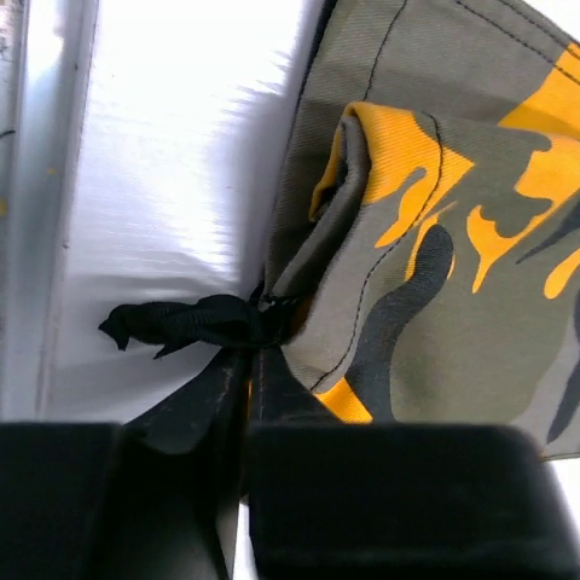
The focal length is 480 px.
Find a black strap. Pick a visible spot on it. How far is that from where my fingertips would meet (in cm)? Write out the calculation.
Where the fingertips would meet: pixel (251, 348), depth ≈ 14.9 cm
Black strap: pixel (222, 319), depth ≈ 13.0 cm
Ahead = object depth - fingertip depth = 13.0 - 14.9 = -1.9 cm
Right of the fingertips ≈ -0.7 cm
Down from the fingertips ≈ -1.0 cm
Straight-line distance = √(ahead² + right² + down²) = √((-1.9)² + (-0.7)² + (-1.0)²) = 2.3 cm
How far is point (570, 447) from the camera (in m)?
0.264
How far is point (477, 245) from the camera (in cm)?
15.9
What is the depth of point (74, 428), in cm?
3.5
